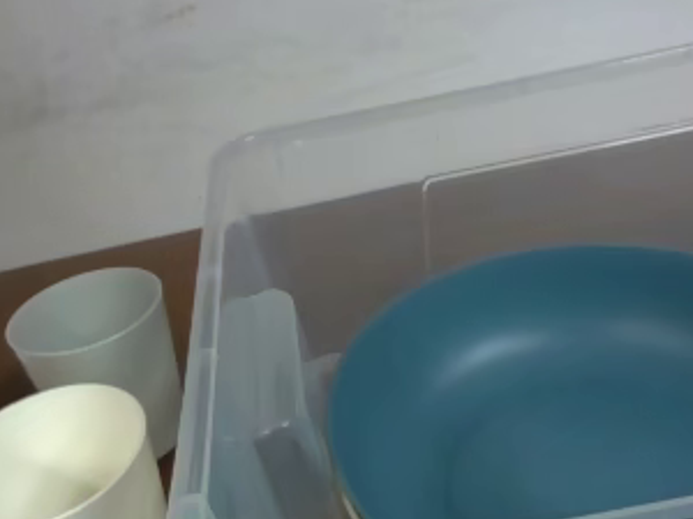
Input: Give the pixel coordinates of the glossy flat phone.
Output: This photo doesn't show any glossy flat phone.
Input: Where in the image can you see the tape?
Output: No tape in view, so I can't say.
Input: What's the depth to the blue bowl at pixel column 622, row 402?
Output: Around 32 cm.
